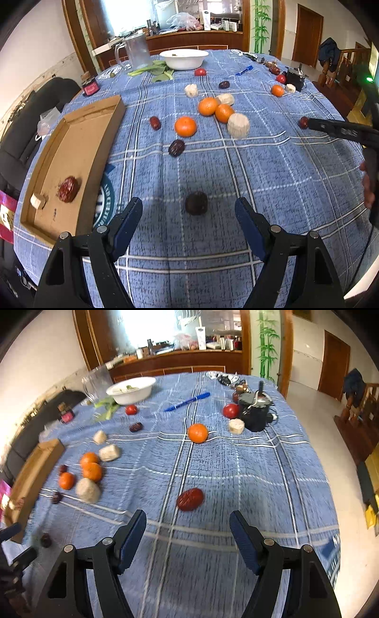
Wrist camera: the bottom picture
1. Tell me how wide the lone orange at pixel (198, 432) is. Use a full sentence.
Side to side, the width of the lone orange at pixel (198, 432) is about 32 mm.
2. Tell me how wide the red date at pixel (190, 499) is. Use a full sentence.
Side to side, the width of the red date at pixel (190, 499) is about 32 mm.
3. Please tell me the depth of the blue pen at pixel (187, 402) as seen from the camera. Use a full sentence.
The blue pen at pixel (187, 402) has a depth from the camera of 318 mm.
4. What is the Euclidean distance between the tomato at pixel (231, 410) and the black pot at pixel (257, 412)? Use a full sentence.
The actual distance between the tomato at pixel (231, 410) and the black pot at pixel (257, 412) is close to 58 mm.
